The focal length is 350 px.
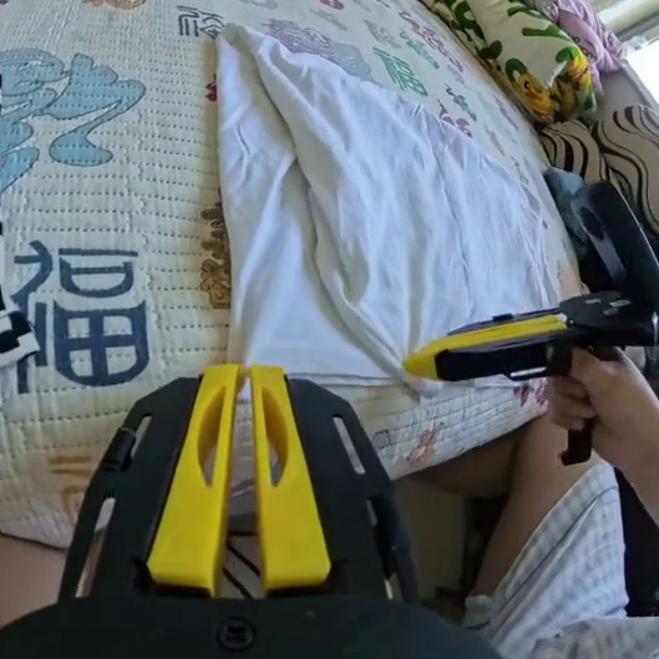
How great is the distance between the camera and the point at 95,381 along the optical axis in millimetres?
154

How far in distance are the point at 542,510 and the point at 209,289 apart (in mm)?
500

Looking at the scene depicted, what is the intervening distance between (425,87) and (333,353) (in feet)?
1.875

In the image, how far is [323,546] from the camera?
6.3 cm

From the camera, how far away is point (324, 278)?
276 millimetres

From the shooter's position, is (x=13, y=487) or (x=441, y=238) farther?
(x=441, y=238)

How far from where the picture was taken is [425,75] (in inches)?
23.19

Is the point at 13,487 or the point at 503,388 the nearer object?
the point at 13,487

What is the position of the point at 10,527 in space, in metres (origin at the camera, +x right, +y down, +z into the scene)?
(-0.164, 0.105, 0.114)

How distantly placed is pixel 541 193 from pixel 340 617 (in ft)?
3.460

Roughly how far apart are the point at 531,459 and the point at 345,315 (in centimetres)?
42.1

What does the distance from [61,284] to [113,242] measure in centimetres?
4.5

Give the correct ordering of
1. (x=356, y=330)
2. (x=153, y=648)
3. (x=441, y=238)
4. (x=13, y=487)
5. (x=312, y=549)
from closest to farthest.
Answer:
(x=153, y=648) → (x=312, y=549) → (x=13, y=487) → (x=356, y=330) → (x=441, y=238)

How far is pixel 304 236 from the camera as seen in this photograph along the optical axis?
27.8cm

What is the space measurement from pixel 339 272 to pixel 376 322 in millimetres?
50

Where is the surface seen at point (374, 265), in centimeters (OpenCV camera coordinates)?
(3.9, -5.4, 30.3)

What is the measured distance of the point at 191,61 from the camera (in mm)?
267

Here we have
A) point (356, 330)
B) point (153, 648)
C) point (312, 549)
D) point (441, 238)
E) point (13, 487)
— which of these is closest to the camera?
point (153, 648)

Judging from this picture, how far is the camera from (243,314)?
0.225 metres

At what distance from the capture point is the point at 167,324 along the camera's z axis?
19.2 centimetres

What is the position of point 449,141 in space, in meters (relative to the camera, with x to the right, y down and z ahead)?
(0.199, -0.293, 0.509)

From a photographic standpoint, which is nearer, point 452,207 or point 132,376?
point 132,376

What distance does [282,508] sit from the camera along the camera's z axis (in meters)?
0.070
